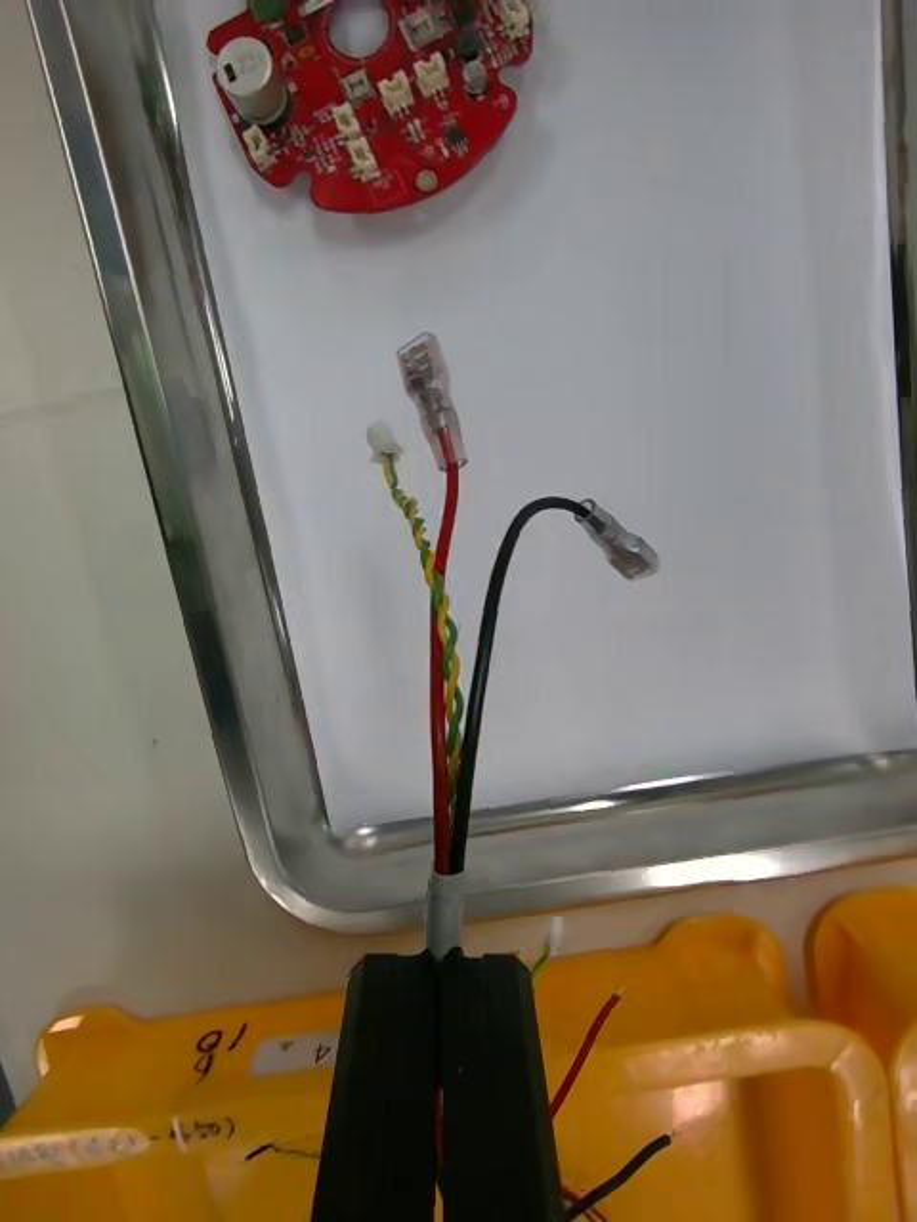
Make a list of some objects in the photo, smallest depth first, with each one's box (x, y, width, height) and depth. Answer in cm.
- metal tray: [29, 0, 888, 932], 20.9 cm
- red circuit board: [208, 0, 325, 214], 21.6 cm
- yellow plastic bin: [0, 916, 898, 306], 28.3 cm

